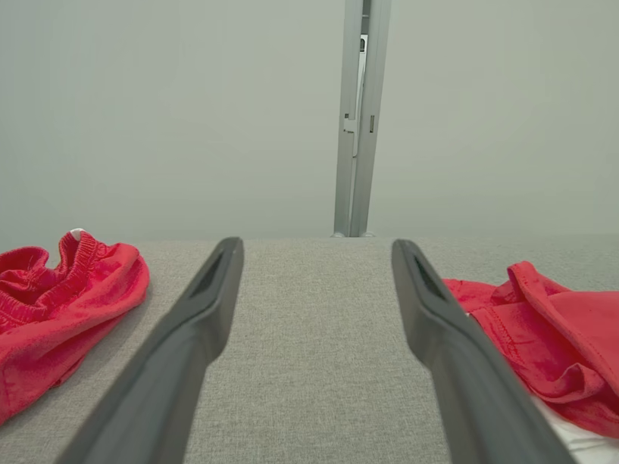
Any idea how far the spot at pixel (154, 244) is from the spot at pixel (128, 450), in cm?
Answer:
About 48.3 centimeters.
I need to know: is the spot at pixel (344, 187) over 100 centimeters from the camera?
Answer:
Nope.
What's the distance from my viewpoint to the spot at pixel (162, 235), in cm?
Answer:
About 80.8 centimeters from the camera.
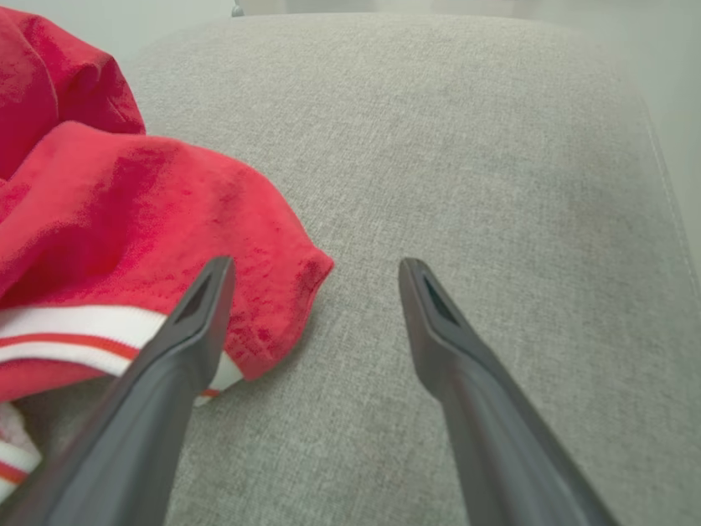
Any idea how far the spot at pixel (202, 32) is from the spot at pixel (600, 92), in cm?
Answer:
About 40.6 centimeters.
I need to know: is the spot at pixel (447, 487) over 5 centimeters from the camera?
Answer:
Yep.
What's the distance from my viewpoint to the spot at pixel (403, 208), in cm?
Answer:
About 19.7 centimeters from the camera.
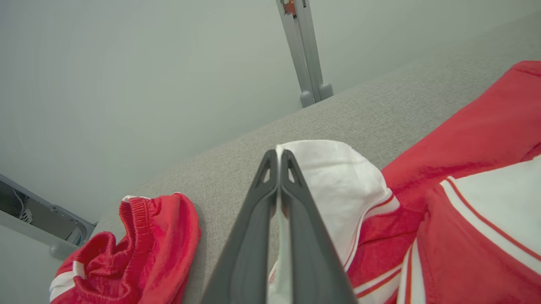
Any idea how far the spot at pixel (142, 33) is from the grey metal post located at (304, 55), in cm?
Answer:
About 42.0 centimeters.
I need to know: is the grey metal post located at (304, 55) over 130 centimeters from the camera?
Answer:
Nope.
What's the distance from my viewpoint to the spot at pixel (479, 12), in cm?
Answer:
About 63.3 centimeters from the camera.
